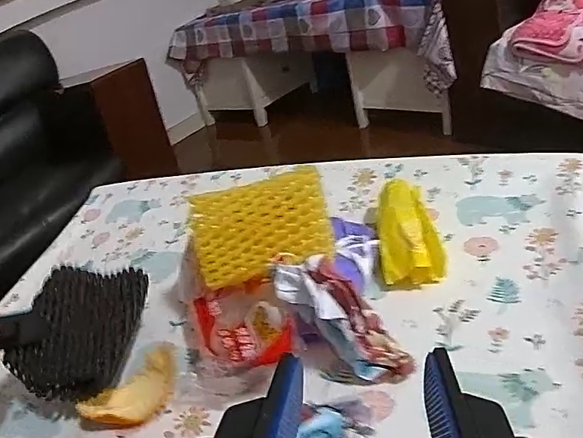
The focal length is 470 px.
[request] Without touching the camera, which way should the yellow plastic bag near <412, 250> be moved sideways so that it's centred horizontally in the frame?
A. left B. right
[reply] A. left
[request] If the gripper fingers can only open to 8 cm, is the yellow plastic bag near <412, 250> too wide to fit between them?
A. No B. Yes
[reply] A. No
